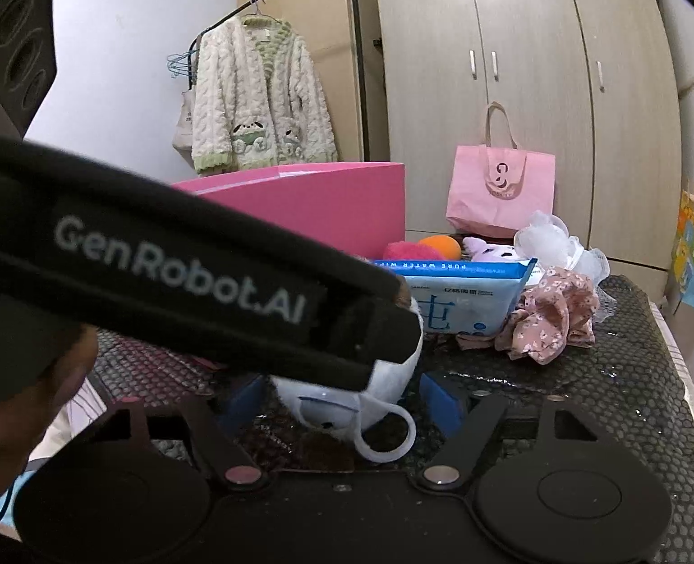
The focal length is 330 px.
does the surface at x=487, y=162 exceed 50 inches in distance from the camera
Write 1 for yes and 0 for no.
0

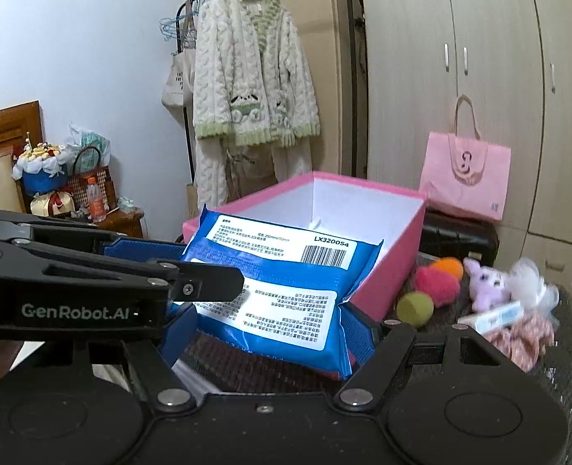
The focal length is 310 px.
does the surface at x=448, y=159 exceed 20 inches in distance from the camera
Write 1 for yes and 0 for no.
1

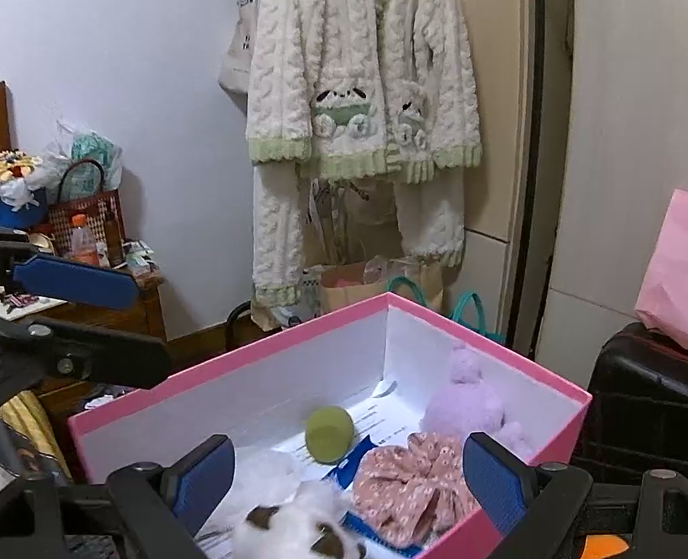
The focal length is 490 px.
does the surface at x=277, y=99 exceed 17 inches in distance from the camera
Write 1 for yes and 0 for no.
1

